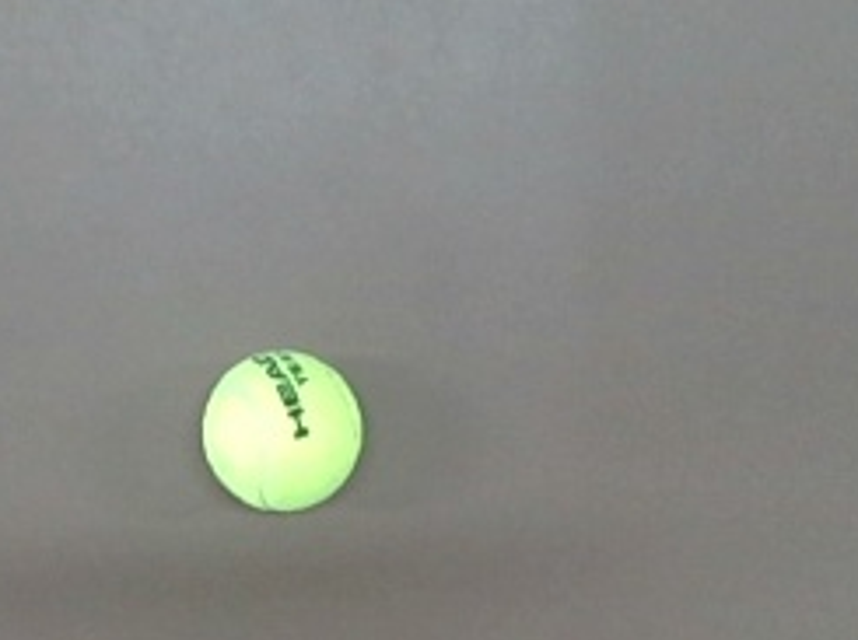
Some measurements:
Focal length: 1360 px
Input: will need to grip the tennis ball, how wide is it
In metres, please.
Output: Approximately 0.06 m
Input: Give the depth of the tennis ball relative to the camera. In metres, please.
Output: Approximately 0.54 m
